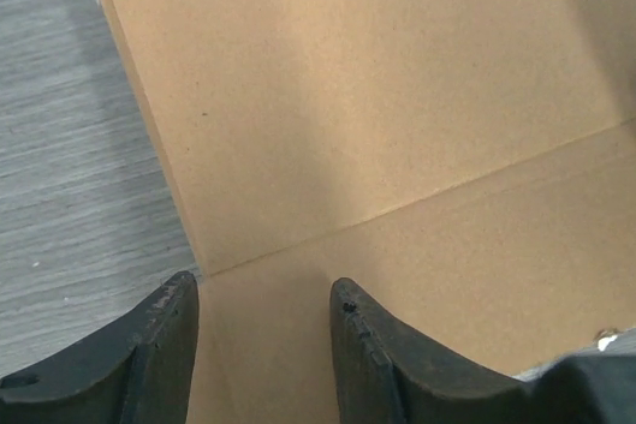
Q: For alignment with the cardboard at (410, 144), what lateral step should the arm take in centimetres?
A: right by 4.9 cm
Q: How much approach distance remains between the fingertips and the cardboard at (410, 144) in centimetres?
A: ~4.9 cm
